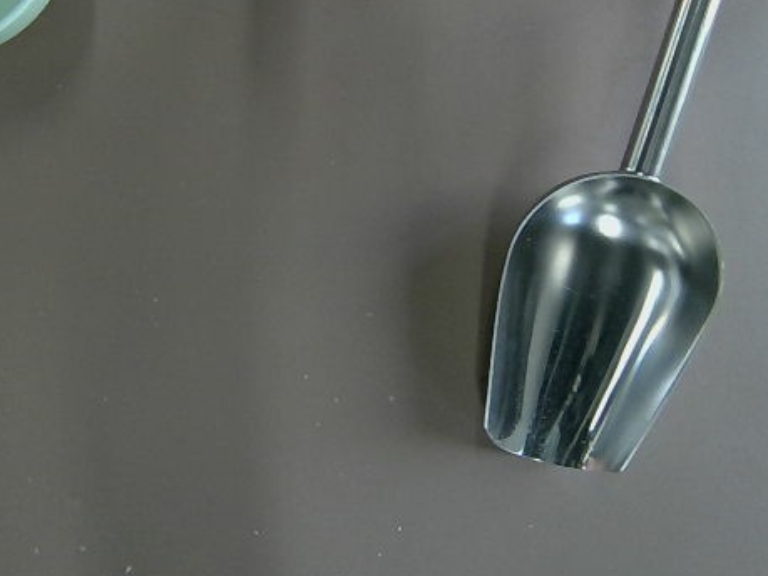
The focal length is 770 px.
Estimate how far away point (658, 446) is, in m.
0.382
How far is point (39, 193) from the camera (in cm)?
38.0
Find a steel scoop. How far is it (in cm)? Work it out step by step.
Position in the image: (611, 275)
Opposite edges: (559, 185), (720, 263)
Span in the image = √((720 - 559)² + (263 - 185)²) = 179 px
Physical span ≈ 8.0 cm
Distance = focal length × physical span / span in the image = 770 × 8.0 / 179 = 34.4 cm
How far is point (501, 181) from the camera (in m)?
0.384
